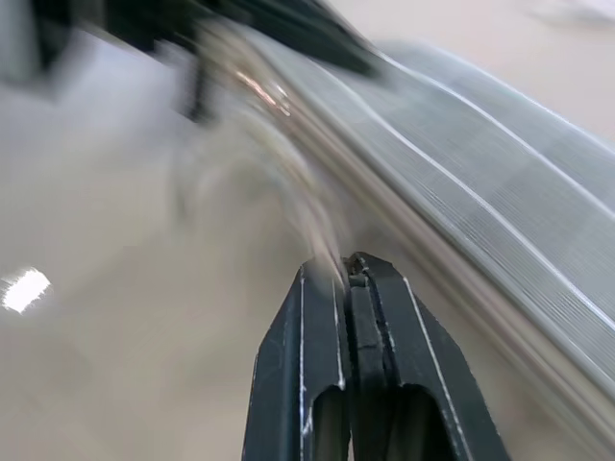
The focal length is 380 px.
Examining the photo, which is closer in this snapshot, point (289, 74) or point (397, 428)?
point (397, 428)

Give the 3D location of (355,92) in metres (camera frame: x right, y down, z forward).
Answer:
(0.016, -0.042, 0.116)

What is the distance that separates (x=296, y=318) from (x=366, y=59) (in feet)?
0.31

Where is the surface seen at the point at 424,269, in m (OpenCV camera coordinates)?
(0.029, 0.009, 0.091)

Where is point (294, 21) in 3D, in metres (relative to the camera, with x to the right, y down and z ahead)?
(-0.002, -0.065, 0.118)

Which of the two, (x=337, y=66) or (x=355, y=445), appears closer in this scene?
(x=355, y=445)

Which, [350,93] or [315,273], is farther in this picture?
[350,93]

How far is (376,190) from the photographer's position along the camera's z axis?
0.10m

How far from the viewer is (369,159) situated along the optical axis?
0.321 feet

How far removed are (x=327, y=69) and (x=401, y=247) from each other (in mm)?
62

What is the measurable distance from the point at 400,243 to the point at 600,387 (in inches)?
1.99

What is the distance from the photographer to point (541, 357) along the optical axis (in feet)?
0.26

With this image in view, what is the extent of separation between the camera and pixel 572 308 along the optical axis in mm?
88

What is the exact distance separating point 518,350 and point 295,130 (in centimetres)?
7.6

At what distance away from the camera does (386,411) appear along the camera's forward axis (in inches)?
2.36

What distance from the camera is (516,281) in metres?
0.09

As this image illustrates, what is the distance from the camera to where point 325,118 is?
10.3 centimetres

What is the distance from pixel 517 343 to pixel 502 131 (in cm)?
7.8

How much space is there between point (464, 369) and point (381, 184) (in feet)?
0.16

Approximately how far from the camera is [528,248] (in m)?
0.10

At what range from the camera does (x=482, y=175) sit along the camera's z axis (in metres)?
0.11
